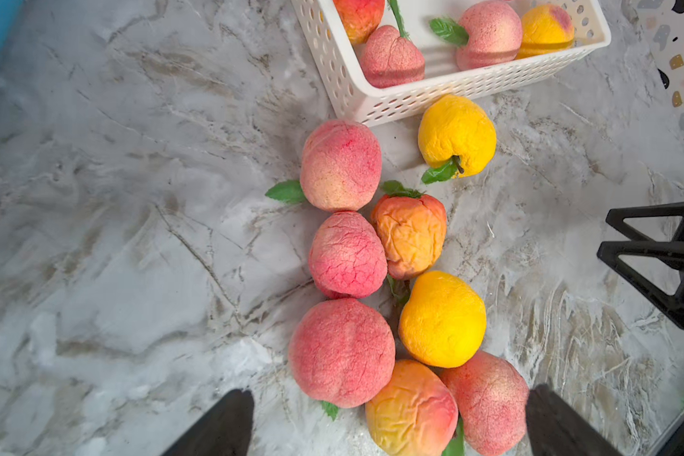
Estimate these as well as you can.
What's the minimum gripper opening that fits around the speckled pink peach at (348, 267)? Round it.

Just about 5 centimetres.

